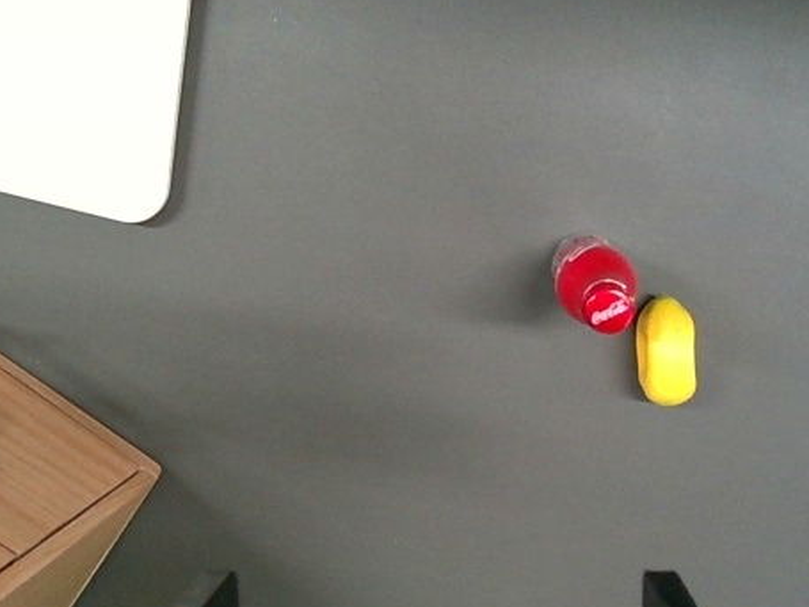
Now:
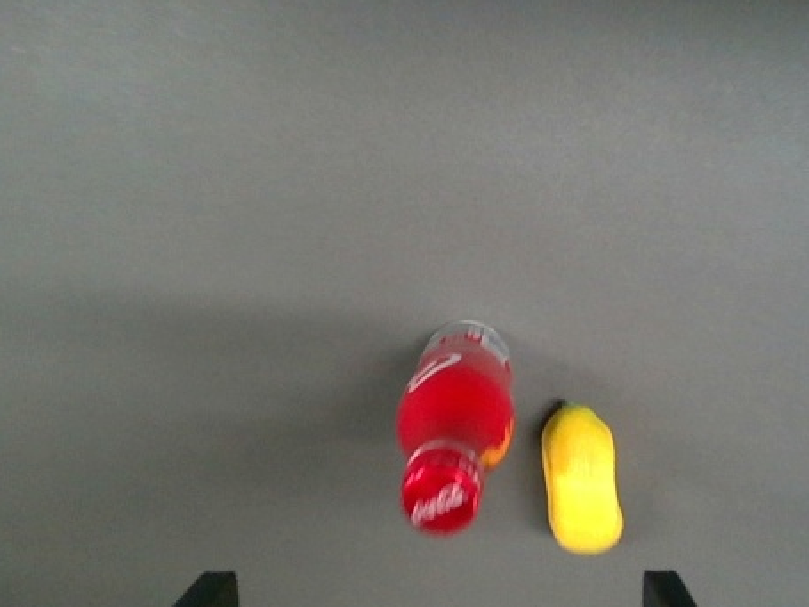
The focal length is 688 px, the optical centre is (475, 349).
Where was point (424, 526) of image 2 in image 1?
[600, 324]
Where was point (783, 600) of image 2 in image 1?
out of view
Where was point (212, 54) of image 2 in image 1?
[415, 27]
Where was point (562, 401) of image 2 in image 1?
[655, 295]
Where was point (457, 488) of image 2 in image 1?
[621, 303]
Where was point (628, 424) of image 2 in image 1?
[704, 313]
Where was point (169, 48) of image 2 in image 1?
[384, 22]
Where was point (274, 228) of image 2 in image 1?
[450, 157]
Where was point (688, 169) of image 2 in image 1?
[759, 124]
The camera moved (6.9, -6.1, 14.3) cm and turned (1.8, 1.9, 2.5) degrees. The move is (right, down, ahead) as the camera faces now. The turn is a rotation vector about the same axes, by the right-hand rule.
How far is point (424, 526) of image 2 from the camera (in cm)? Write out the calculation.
In image 1: (600, 324)
Lens distortion: small
Corrected for the turn = (600, 324) rotated by (-1.8, -1.9, -2.5) degrees = (576, 341)
Disparity in y = 341 - 526 = -185 px
Pixels from centre = 341 - 349 = -8 px
Depth = (focal length × move down - pixels from centre × move ahead) / disparity = (688 × (-6.1) - (-8) × 14.3) / (-185) = (-4196.8 - (-114.4)) / (-185) = -4082.4 / (-185) = 22.1 cm
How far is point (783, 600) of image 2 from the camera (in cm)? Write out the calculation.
In image 1: out of view, so can't triangulate
Depth ≈ 42.3 cm
